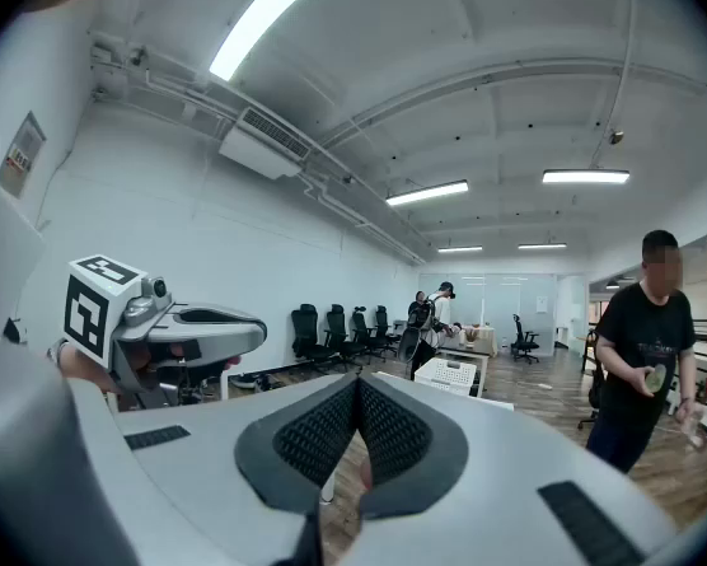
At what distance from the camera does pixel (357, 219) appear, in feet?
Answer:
11.1
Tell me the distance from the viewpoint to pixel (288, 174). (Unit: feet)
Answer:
7.3
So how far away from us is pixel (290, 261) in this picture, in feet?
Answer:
9.4
